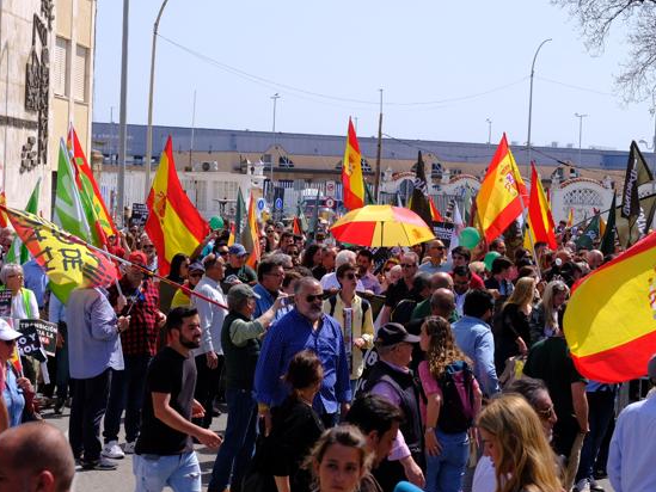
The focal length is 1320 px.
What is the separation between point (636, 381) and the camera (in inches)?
512

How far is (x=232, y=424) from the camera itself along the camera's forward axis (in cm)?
1025

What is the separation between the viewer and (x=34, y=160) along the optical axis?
32.8m

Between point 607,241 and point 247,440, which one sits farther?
point 607,241

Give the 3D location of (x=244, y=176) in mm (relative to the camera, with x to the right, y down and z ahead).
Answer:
(-3851, -3219, 60983)

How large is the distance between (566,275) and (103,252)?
648cm

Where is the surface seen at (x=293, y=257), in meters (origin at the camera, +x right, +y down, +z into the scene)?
(-0.47, 0.15, 17.99)

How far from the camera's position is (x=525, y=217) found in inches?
761

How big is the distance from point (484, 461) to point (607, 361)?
1.86m

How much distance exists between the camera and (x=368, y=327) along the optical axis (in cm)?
1117

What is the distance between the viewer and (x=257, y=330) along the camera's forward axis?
392 inches

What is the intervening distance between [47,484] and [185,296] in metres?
8.72

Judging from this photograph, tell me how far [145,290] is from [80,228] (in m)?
1.01

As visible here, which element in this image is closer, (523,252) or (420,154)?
(523,252)

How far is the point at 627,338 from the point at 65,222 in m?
6.69

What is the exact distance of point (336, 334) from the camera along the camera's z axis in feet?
29.4

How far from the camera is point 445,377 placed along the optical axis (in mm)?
8306

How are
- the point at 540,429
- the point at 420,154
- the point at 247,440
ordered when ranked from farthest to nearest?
1. the point at 420,154
2. the point at 247,440
3. the point at 540,429

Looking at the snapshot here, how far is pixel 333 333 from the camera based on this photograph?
8.93 m

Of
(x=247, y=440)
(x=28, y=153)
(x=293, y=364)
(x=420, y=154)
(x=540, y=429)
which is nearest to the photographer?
(x=540, y=429)

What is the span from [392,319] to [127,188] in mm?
46699

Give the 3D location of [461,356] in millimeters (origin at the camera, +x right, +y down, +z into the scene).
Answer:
(852, 703, 8414)

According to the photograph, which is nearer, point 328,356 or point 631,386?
point 328,356
